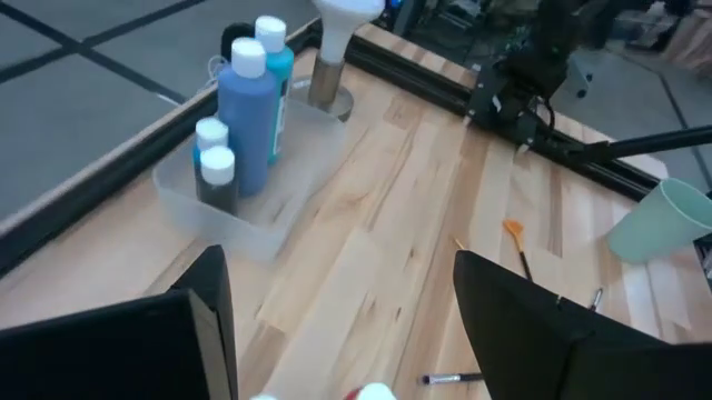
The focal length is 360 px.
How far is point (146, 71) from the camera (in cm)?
172.9
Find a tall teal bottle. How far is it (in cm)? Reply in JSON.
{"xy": [270, 27], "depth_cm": 32.1}
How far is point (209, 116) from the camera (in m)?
0.451
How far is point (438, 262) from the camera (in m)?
0.412
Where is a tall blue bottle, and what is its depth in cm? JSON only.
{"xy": [248, 88], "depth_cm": 29.9}
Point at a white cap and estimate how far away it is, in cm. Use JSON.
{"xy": [248, 62], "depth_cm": 28.8}
